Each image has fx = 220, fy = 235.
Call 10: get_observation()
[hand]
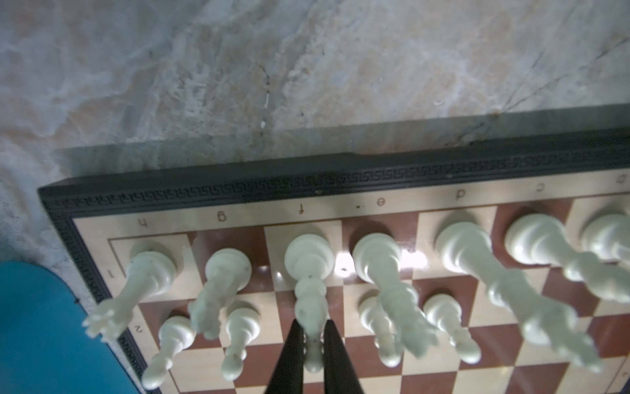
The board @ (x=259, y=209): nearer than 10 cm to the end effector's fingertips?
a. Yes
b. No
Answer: a.
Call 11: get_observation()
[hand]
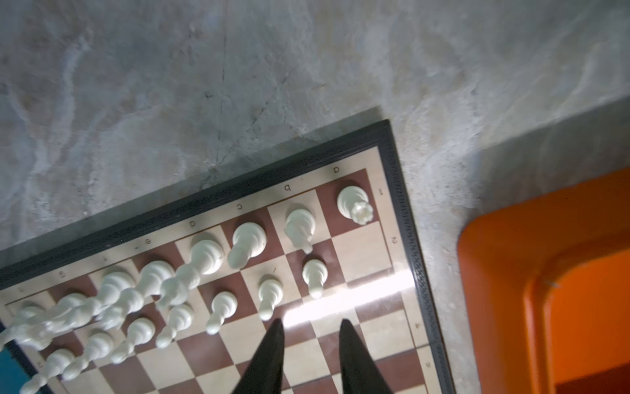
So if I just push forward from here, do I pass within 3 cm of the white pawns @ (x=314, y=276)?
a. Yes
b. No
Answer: a.
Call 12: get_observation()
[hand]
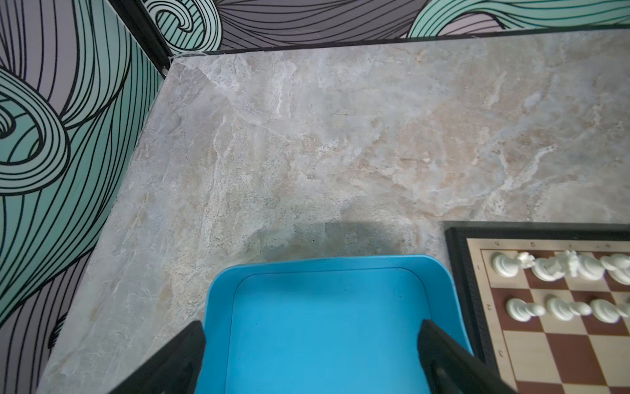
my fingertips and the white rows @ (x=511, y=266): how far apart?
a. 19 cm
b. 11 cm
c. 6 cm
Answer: a.
